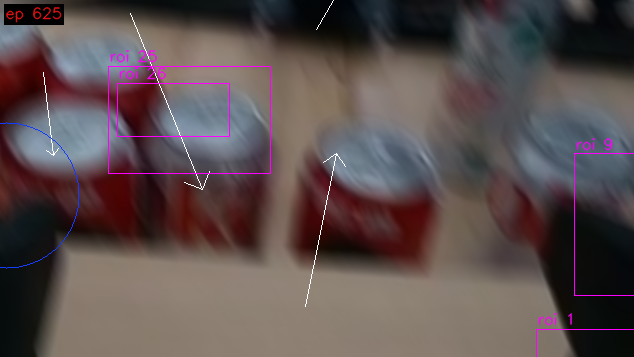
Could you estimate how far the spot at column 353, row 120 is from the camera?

~60.2 cm.

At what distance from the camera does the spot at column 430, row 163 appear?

~35.6 cm.

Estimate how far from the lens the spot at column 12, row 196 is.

~32.6 cm.

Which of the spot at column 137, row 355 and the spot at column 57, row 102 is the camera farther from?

The spot at column 57, row 102.

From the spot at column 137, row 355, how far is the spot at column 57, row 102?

~17.3 cm.

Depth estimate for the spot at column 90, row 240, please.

~33.8 cm.

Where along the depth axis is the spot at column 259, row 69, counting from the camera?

~64.3 cm.

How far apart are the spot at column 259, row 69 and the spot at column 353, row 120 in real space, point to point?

~9.9 cm.

